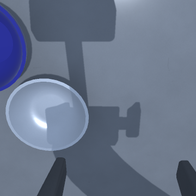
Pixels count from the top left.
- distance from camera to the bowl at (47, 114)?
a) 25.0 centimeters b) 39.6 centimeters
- a
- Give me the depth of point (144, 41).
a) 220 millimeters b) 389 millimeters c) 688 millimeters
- a
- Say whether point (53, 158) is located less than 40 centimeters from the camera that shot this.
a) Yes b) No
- a
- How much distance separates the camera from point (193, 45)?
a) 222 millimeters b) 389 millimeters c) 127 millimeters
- a
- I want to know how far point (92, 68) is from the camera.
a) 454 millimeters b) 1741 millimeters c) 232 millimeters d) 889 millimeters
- c
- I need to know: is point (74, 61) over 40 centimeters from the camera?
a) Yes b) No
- b
